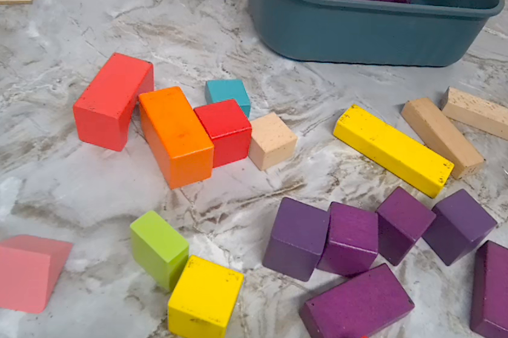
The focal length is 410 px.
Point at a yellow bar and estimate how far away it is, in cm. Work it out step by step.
Location: (375, 139)
Edges: (340, 118), (445, 182)
Size in pixels = sqrt((445 - 340)**2 + (182 - 118)**2) = 123 px
Real size ~ 8.8 cm
Distance = focal length * real size / size in pixels = 410 * 8.8 / 123 = 29.3 cm
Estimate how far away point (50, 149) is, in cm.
26.4
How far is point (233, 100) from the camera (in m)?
0.28
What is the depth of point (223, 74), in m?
0.35
